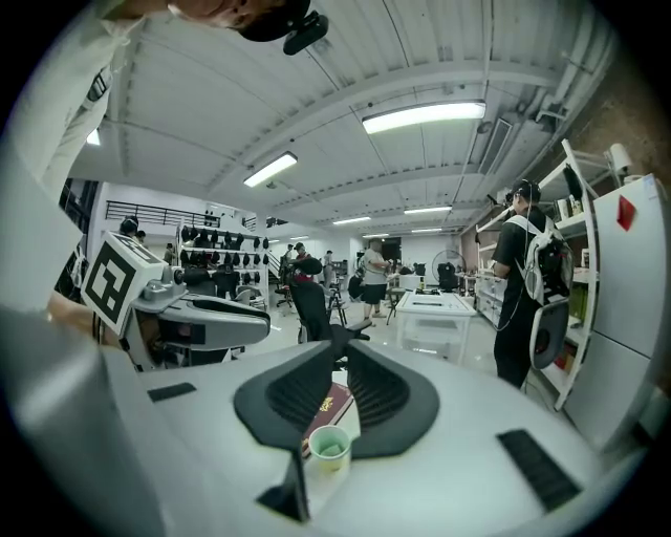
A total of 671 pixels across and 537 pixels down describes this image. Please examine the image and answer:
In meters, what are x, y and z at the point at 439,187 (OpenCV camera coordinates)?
(2.268, -1.766, 3.076)

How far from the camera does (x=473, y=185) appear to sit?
2683 mm

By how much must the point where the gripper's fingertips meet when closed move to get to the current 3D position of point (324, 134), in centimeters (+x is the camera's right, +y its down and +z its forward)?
(-22.1, -184.5, 171.8)

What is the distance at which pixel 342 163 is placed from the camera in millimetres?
2525

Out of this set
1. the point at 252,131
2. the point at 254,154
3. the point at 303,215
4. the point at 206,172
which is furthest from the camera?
the point at 303,215

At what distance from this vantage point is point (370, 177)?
3.007m

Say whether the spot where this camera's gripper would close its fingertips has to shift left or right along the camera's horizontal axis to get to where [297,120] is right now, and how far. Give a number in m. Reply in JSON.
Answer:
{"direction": "left", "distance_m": 0.487}

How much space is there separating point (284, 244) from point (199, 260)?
2787 millimetres

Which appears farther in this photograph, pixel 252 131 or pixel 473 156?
pixel 473 156

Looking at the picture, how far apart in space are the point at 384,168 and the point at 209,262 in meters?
3.784

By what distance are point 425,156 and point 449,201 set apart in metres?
2.300

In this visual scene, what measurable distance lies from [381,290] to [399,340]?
1655mm

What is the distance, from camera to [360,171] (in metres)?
2.791

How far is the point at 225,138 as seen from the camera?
1.596 m

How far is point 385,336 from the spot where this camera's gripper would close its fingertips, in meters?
2.612

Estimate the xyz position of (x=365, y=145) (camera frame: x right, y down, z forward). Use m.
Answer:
(0.367, -1.791, 2.040)

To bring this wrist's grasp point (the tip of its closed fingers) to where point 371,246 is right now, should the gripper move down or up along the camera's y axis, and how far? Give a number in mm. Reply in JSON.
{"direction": "up", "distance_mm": 359}

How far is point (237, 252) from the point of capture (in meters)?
3.107

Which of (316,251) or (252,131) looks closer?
(252,131)

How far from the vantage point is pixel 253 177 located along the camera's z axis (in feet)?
7.165

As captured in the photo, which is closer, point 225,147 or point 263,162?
point 225,147

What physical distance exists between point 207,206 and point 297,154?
28.566 ft

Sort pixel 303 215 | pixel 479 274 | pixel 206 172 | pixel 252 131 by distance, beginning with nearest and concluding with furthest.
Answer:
pixel 252 131 → pixel 206 172 → pixel 479 274 → pixel 303 215

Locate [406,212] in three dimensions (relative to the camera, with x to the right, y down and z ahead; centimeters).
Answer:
(172.0, -136.3, 388.3)

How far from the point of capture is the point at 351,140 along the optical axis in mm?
1936

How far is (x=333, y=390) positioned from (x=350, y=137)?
2634 mm

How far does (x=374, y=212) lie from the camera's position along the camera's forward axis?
15.589ft
